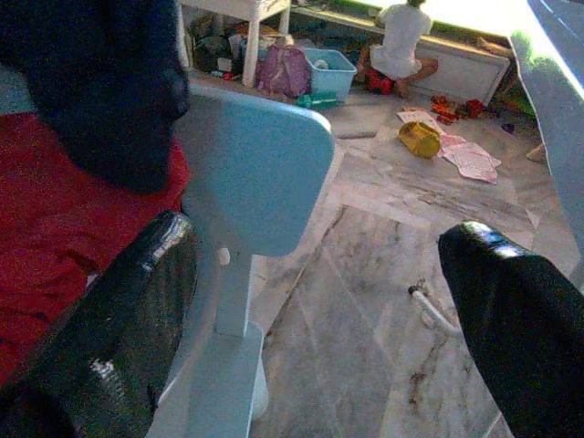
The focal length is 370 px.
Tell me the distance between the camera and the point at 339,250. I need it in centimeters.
The point at 339,250 lies at roughly 114.3 cm from the camera.
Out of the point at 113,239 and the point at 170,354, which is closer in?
Weighing the point at 113,239 against the point at 170,354 for camera distance, the nearer is the point at 170,354.
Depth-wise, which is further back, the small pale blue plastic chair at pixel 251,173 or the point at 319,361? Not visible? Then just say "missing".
Measured from the camera, the farther of the small pale blue plastic chair at pixel 251,173 and the point at 319,361 is the point at 319,361.
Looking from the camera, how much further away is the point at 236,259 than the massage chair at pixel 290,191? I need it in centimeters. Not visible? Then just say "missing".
missing
